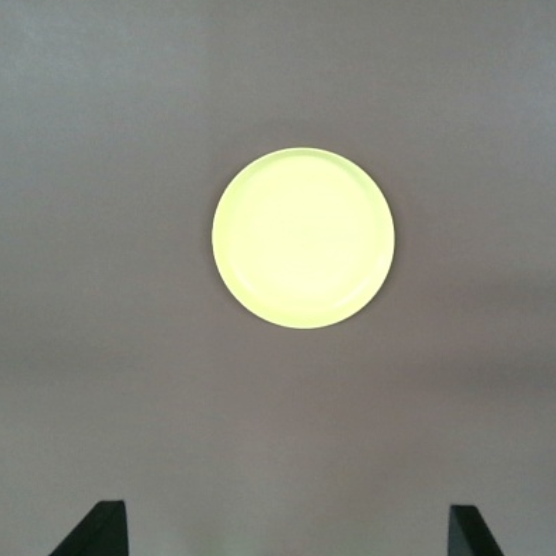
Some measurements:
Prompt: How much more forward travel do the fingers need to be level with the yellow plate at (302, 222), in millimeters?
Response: 413

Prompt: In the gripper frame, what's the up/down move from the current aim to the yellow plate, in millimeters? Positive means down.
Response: -113

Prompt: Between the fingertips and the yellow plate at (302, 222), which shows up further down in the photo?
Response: the fingertips

